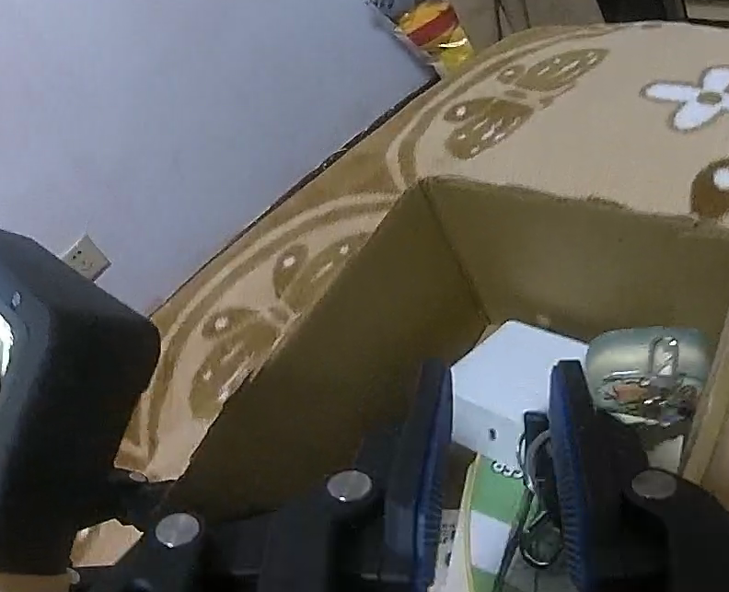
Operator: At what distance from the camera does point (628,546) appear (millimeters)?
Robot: 64 millimeters.
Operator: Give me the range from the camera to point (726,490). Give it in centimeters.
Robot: 19.9 centimeters.
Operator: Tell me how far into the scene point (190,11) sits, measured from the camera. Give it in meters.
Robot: 1.065 meters.
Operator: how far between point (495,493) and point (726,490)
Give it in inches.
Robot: 4.0 inches.
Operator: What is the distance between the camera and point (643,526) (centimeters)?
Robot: 6.6 centimeters.
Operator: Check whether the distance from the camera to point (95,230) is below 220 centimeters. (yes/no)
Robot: Yes.
